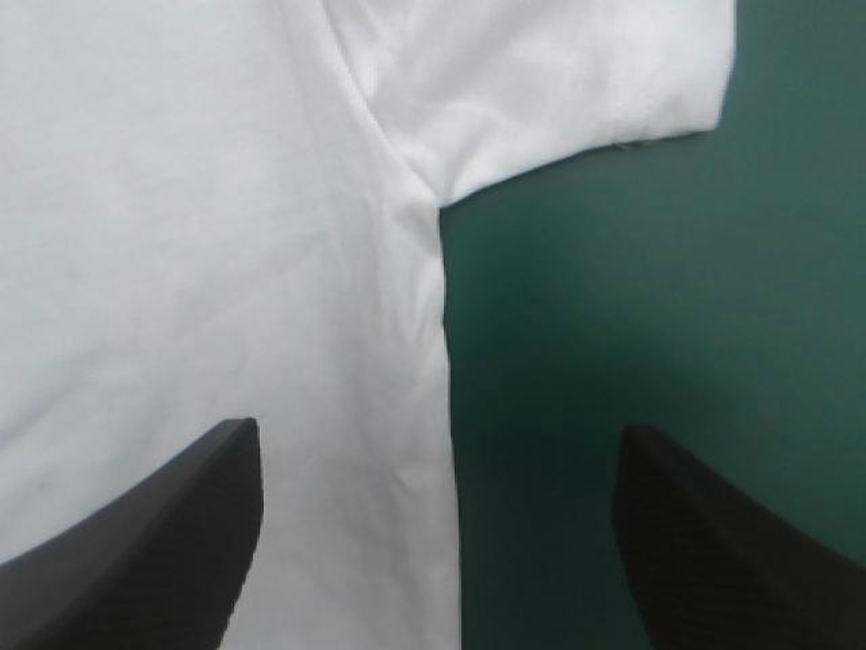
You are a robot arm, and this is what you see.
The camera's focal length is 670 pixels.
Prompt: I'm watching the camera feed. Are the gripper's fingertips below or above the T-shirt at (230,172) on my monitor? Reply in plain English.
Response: In the picture, the gripper's fingertips are below the T-shirt at (230,172).

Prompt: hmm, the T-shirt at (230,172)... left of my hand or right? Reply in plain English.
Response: The T-shirt at (230,172) is positioned to the gripper's left.

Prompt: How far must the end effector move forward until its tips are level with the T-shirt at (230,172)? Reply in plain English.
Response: Looking down the gripper's axis, the fingertips are behind the T-shirt at (230,172) by 5.5 cm.

